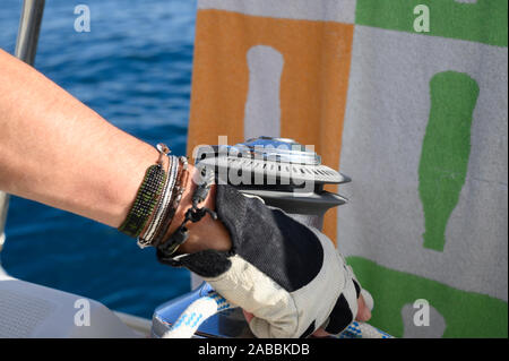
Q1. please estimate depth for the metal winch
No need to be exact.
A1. 65 cm.

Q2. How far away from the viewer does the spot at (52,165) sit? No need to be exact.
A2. 59 cm.

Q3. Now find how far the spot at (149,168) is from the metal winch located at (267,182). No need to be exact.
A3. 10 cm.

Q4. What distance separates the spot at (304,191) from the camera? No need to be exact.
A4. 66 cm.

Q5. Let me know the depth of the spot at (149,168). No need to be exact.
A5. 62 cm.

